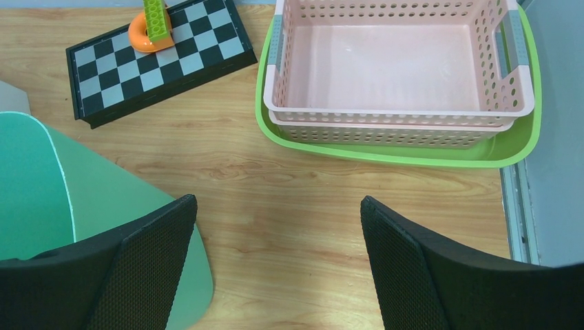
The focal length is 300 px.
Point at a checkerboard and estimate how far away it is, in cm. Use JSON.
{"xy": [161, 58], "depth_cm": 50.2}
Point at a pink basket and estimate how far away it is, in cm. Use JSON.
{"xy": [400, 65], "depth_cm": 44.4}
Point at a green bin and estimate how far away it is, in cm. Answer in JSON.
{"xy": [42, 186], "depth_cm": 31.3}
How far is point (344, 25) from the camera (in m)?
0.472
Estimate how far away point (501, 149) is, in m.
0.384
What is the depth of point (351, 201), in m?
0.424
